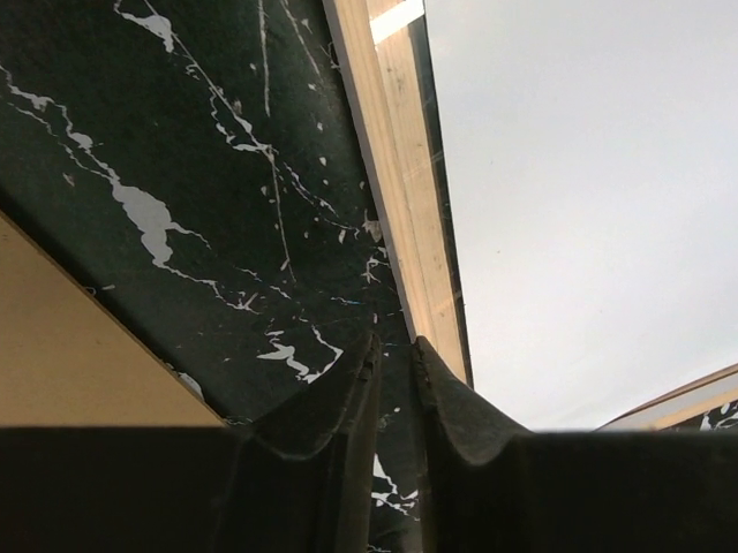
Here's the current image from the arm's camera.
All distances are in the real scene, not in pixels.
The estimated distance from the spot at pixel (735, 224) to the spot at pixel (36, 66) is 255mm.
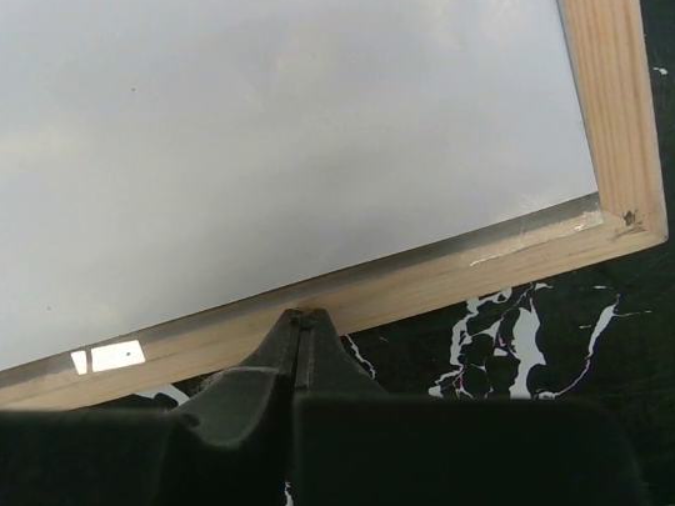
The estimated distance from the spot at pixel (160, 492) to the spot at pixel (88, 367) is 152mm.
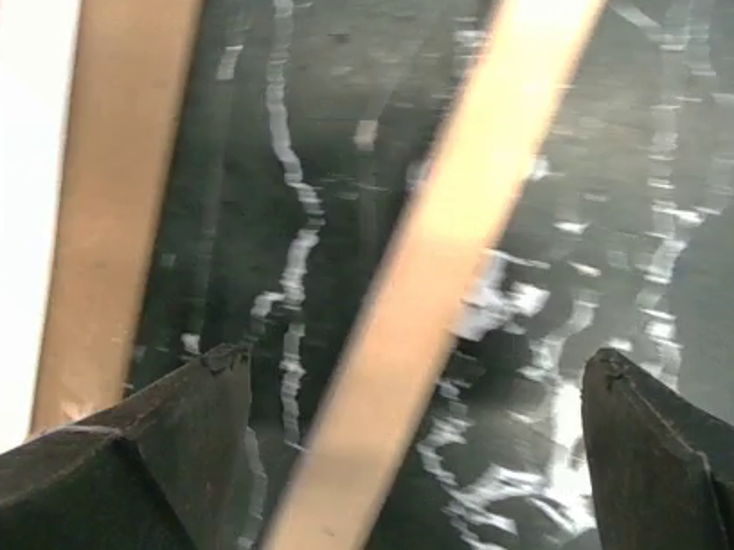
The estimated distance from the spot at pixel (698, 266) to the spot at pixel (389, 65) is 87mm.
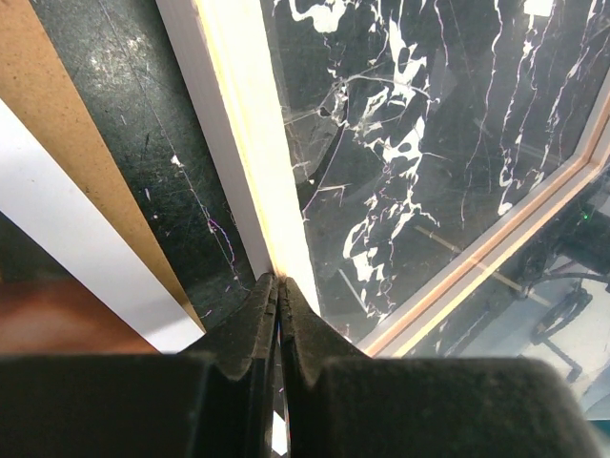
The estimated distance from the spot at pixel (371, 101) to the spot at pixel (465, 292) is 211mm.
